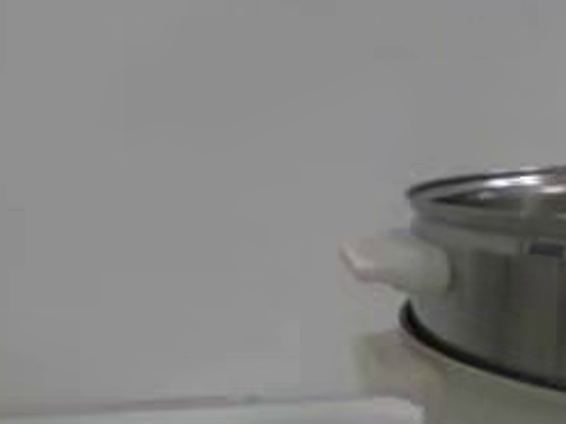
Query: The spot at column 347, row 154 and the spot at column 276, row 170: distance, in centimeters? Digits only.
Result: 6.4
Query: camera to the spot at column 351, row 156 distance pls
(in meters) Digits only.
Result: 0.676
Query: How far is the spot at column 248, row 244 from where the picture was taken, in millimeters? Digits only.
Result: 676
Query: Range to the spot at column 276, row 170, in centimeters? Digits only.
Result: 67.1
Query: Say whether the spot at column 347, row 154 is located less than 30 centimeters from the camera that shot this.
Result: no
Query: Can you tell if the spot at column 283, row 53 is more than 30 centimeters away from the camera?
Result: yes
